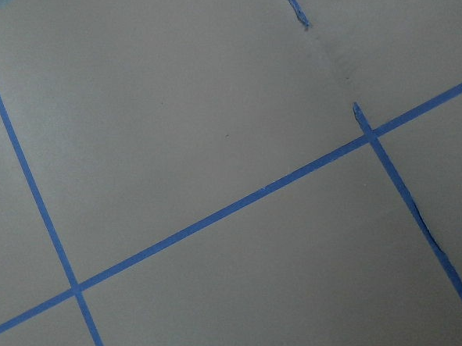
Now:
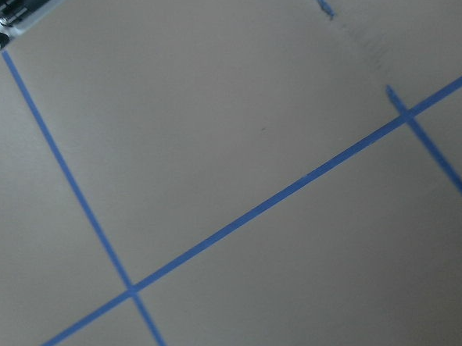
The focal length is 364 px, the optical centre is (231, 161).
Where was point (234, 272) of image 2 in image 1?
[183, 280]
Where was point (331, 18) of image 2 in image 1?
[306, 28]
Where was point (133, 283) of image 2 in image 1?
[78, 281]
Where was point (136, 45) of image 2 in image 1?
[106, 37]
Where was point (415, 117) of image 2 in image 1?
[379, 138]
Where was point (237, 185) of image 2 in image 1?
[194, 190]
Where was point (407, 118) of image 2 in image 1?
[371, 138]
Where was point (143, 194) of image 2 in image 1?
[97, 191]
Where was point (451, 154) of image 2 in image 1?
[411, 179]
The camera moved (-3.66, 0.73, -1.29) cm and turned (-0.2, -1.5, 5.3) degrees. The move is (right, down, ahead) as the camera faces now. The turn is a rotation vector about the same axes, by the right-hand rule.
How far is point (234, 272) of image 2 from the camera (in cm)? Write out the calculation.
Same point in image 1: (183, 280)
Lens distortion: small
Without the rotation = (183, 280) rotated by (0.2, 1.5, -5.3) degrees = (204, 282)
Shift in x = 204 - 234 = -30 px
Pixels from centre = 204 - 231 = -27 px
Depth = (focal length · move right - pixels from centre · move ahead) / shift = (364 · (-3.66) - (-27) · (-1.29)) / (-30) = (-1332.24 - 34.83) / (-30) = -1367.07 / (-30) = 45.6 cm
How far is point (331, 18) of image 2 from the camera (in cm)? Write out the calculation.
Same point in image 1: (306, 28)
Lens distortion: small
Without the rotation = (306, 28) rotated by (0.2, 1.5, -5.3) degrees = (303, 19)
Shift in x = 303 - 331 = -28 px
Pixels from centre = 303 - 231 = 72 px
Depth = (focal length · move right - pixels from centre · move ahead) / shift = (364 · (-3.66) - 72 · (-1.29)) / (-28) = (-1332.24 - (-92.88)) / (-28) = -1239.36 / (-28) = 44.3 cm
